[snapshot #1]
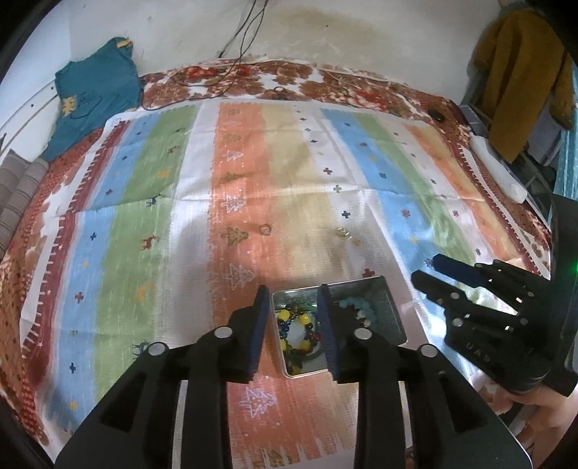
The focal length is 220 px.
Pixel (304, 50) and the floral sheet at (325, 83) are 21 centimetres apart.
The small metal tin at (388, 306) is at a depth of 24 centimetres.
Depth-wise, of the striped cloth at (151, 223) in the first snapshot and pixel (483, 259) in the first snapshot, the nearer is the striped cloth at (151, 223) in the first snapshot.
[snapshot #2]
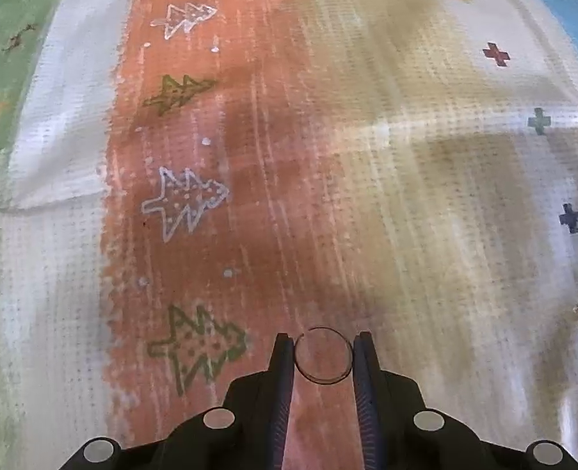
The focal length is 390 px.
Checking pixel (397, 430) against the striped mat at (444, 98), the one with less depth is pixel (397, 430).
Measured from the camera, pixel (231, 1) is 22 centimetres away.
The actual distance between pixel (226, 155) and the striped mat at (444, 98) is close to 12 centimetres.
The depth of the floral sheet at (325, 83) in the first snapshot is 71 centimetres.
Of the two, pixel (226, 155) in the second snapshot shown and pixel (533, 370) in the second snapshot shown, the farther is pixel (226, 155) in the second snapshot shown.
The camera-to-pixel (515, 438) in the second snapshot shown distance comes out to 13 centimetres.
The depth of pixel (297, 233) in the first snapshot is 35 centimetres.
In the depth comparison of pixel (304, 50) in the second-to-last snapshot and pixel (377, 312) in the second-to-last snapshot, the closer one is pixel (377, 312) in the second-to-last snapshot.
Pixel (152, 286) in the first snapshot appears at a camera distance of 25 centimetres.
